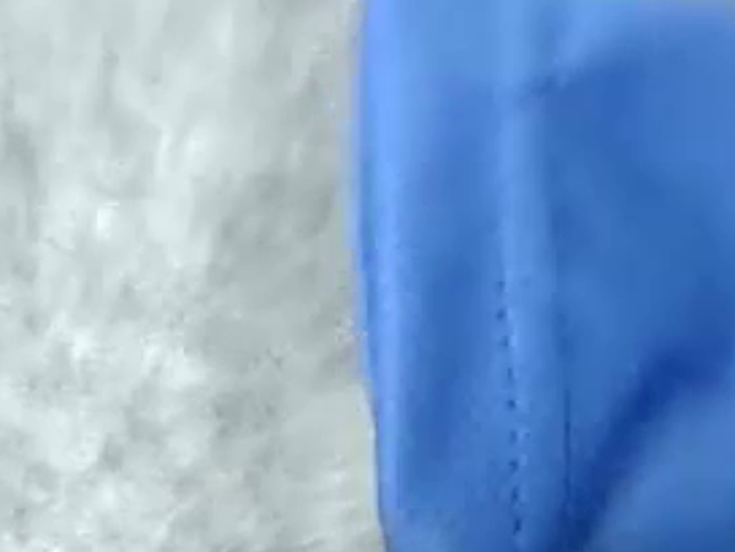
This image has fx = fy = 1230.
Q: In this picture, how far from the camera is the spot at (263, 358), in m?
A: About 0.165 m
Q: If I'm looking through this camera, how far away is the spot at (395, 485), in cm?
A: About 12.7 cm
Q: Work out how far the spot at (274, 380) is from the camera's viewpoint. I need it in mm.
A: About 165 mm
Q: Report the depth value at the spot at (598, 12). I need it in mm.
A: About 136 mm
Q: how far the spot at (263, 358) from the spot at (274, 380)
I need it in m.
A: About 0.003 m
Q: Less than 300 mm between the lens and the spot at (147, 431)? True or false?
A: True
